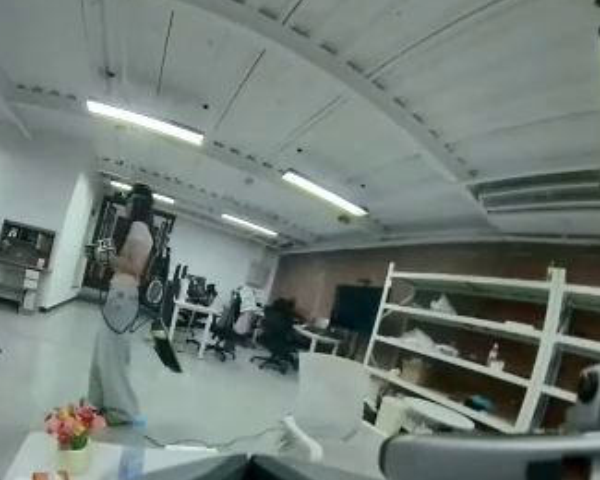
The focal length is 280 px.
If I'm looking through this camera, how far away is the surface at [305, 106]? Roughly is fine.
269 centimetres
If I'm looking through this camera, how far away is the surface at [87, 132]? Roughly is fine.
351 centimetres
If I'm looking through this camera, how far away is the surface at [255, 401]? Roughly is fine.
251 centimetres
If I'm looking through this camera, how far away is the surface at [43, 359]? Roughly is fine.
169 centimetres
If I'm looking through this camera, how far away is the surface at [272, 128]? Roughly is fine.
312 centimetres
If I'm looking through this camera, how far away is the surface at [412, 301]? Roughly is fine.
387 centimetres
